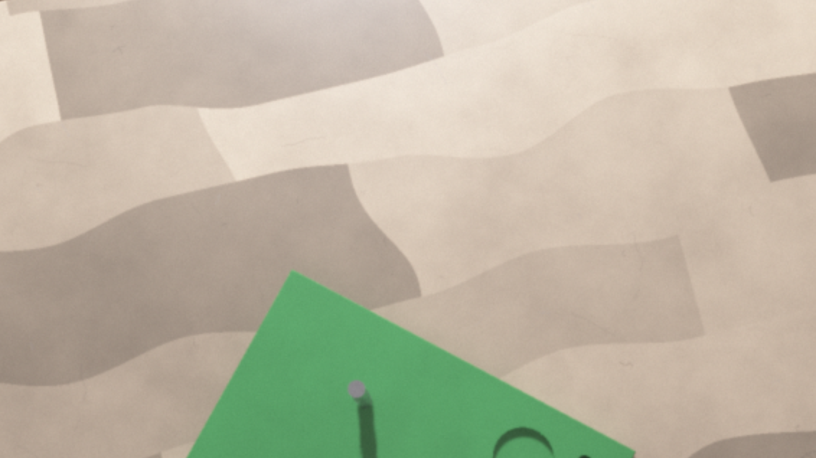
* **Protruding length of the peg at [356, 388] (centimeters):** 6
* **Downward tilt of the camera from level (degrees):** 77
